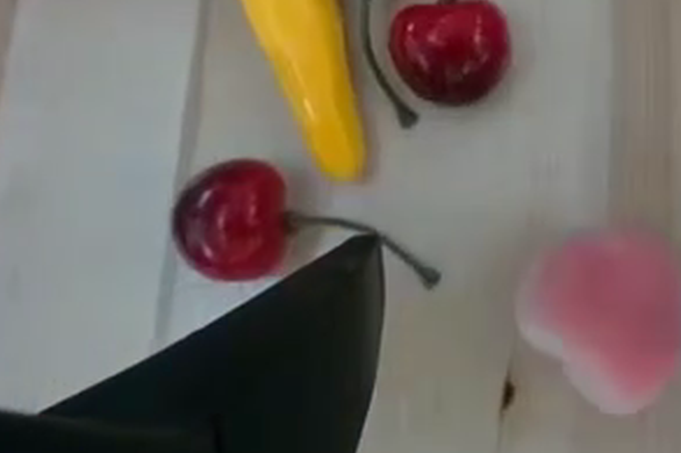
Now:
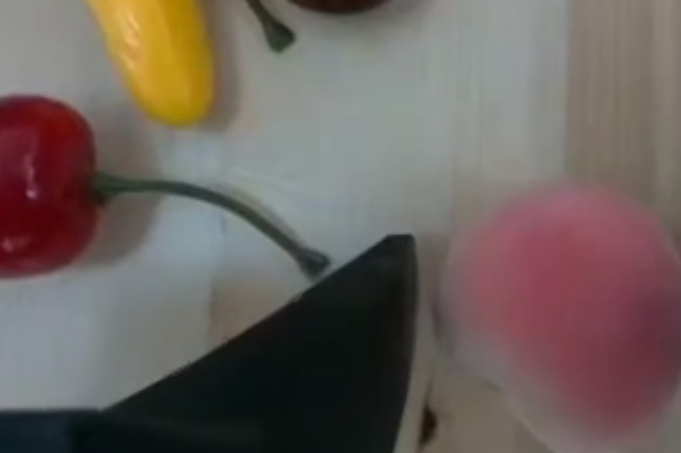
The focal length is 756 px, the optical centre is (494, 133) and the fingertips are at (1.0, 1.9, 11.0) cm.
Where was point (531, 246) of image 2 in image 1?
[581, 265]
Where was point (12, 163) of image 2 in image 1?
[241, 204]
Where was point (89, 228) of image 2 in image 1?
[282, 249]
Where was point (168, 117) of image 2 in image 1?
[336, 174]
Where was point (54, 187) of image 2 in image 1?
[266, 220]
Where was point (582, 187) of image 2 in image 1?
[620, 229]
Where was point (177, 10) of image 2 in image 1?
[343, 102]
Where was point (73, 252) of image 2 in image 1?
[272, 264]
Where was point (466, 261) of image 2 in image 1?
[535, 276]
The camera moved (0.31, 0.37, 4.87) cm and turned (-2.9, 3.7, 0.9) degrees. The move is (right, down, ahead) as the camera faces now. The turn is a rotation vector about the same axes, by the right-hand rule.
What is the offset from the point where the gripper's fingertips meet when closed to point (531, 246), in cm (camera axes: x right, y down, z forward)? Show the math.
Match in image 1: (581, 265)
Lens distortion: small, but the parallax is too slight for a reliable depth
Estimated depth ≈ 8.8 cm
Right of the camera = (x - centre x) · depth / focal length = (531 - 494) · 8.8 / 756 = 0.4 cm
Down from the camera = (y - centre y) · depth / focal length = (246 - 133) · 8.8 / 756 = 1.3 cm
From the fingertips = (right, down, depth) - fingertips = (0.4, 1.3, 8.8) - (1.0, 1.9, 11.0) = (-0.6, -0.6, -2.2) cm
Between the fingers? maybe
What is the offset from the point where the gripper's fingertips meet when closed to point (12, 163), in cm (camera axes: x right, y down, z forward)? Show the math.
Match in image 1: (241, 204)
Lens distortion: small
Without the rotation = (241, 204) rotated by (2.9, -3.7, -0.9) degrees = (187, 171)
Shift in x = 187 - 12 = 175 px
Pixels from centre = 187 - 494 = -307 px
Depth = (focal length · move right - pixels from centre · move ahead) / shift = (756 · 0.31 - (-307) · 4.87) / 175 = (234.36 - (-1495.09)) / 175 = 1729.45 / 175 = 9.9 cm
Right of the camera = (x - centre x) · depth / focal length = (12 - 494) · 9.9 / 756 = -6.3 cm
Down from the camera = (y - centre y) · depth / focal length = (163 - 133) · 9.9 / 756 = 0.4 cm
From the fingertips = (right, down, depth) - fingertips = (-6.3, 0.4, 9.9) - (1.0, 1.9, 11.0) = (-7.3, -1.5, -1.1) cm
Between the fingers? no
